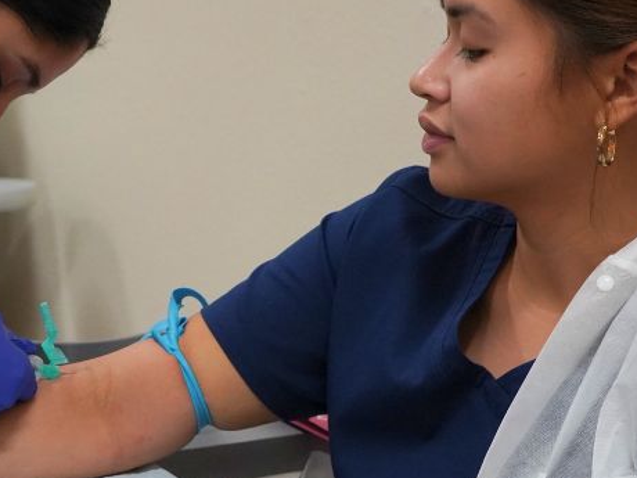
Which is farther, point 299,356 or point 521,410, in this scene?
point 299,356

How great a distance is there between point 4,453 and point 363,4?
100 cm

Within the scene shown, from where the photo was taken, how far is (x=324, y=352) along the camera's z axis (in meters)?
1.43

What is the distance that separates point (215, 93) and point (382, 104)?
0.50 metres

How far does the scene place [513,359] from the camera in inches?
50.3

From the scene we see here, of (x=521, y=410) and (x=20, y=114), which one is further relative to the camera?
(x=20, y=114)

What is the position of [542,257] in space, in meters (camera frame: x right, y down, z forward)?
(0.20, 0.02, 1.28)

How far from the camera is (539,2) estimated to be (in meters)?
1.19

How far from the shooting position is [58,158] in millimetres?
3069

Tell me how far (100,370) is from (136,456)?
10 cm

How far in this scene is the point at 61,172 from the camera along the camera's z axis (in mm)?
3058

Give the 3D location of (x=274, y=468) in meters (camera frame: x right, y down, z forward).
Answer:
(-0.05, 0.24, 1.48)

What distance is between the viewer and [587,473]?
3.69 ft

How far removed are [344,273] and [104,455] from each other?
0.30 metres

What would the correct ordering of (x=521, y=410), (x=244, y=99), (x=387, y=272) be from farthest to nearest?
(x=244, y=99), (x=387, y=272), (x=521, y=410)

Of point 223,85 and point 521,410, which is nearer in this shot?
point 521,410

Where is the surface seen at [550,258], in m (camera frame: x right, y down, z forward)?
(0.20, 0.02, 1.27)

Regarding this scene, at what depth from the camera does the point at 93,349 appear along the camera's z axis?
1.72 meters

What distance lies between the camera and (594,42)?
1.17m

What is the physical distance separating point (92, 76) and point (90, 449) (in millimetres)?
1678

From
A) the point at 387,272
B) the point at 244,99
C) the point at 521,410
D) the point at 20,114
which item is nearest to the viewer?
the point at 521,410

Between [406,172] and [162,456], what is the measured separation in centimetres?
37

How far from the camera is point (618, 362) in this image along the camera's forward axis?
3.77 ft
